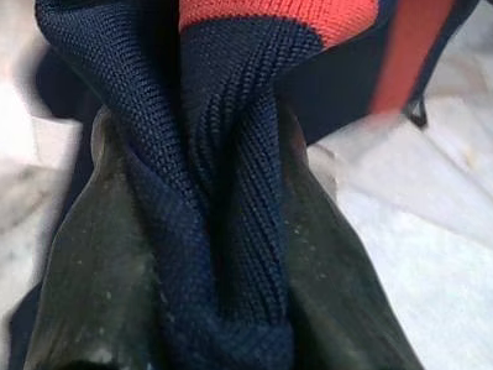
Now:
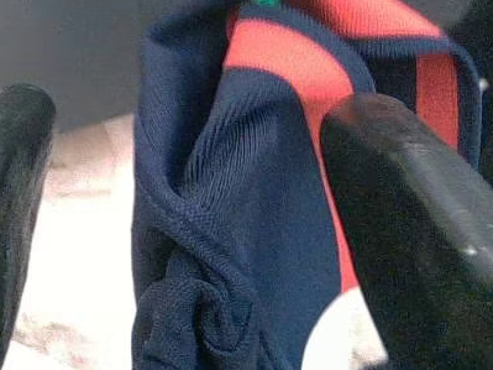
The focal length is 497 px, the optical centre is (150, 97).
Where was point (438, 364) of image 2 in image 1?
on the gripper
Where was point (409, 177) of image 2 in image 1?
on the gripper
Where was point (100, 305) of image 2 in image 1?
out of view
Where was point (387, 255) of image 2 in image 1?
on the gripper
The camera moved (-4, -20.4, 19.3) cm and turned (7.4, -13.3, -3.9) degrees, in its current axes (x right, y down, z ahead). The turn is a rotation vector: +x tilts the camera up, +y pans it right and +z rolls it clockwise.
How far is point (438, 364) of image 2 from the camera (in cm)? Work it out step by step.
Match in image 1: it moves with the camera, so can't triangulate
Depth by eye ≈ 6.6 cm
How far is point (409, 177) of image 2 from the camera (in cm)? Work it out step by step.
Match in image 1: it moves with the camera, so can't triangulate
Depth by eye ≈ 7.0 cm
